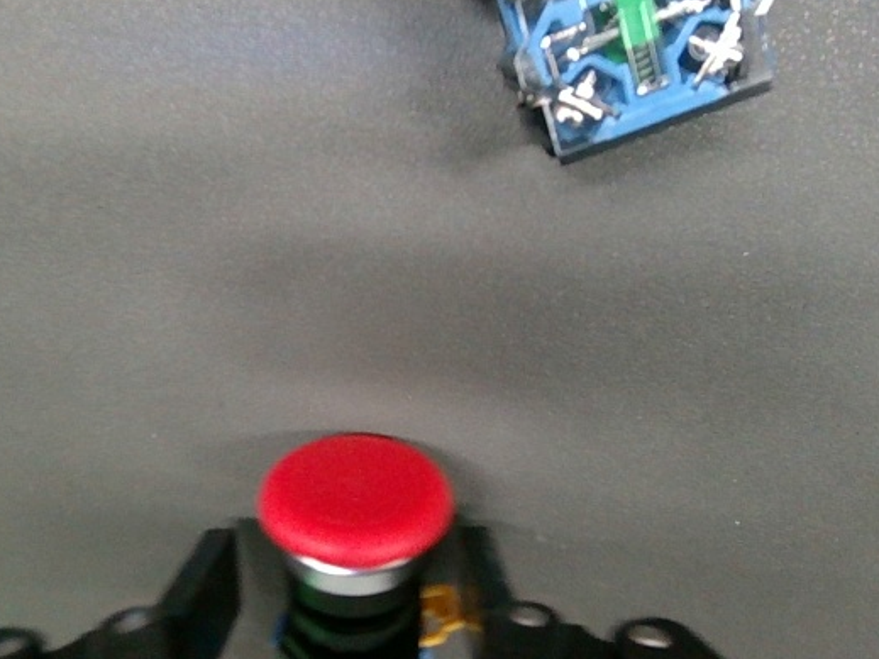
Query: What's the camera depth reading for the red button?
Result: Around 5.1 inches
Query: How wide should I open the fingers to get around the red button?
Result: Around 1.5 inches
